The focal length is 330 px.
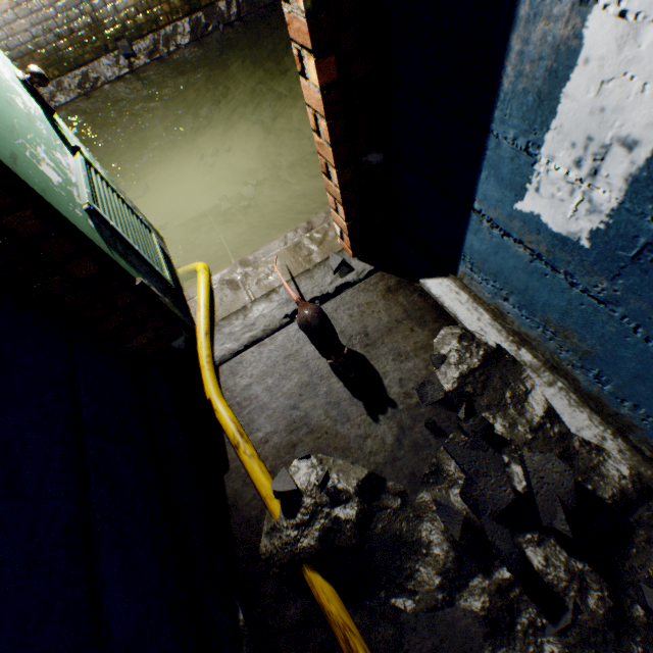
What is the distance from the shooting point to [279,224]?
265 centimetres

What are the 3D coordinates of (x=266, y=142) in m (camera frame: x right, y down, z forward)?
(-0.69, -2.14, 3.80)

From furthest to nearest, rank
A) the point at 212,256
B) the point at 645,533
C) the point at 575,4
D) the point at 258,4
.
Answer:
the point at 258,4, the point at 212,256, the point at 645,533, the point at 575,4

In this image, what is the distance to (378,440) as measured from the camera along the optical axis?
153cm

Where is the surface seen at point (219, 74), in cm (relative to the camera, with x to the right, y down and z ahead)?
(-146, -343, 446)

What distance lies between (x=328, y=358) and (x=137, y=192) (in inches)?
136

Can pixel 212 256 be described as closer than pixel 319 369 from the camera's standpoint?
No

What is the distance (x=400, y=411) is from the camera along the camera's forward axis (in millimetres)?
1576

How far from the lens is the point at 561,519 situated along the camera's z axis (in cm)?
115

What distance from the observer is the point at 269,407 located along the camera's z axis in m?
1.72

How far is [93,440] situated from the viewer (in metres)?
1.21

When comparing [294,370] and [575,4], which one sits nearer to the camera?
[575,4]

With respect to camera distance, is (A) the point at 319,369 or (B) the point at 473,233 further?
(A) the point at 319,369

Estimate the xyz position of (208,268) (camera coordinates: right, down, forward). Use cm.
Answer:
(-83, -40, 229)

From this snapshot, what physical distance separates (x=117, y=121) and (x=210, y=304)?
3977 mm

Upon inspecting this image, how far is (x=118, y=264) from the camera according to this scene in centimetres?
144

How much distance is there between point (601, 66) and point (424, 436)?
4.39ft

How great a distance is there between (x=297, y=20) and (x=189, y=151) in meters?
3.53

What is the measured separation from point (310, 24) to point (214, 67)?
14.8 feet

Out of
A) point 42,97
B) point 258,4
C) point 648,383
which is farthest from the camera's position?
point 258,4

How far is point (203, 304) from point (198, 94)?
3.90 meters

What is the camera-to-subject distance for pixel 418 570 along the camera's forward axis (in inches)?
49.6

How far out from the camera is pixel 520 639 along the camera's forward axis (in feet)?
3.64
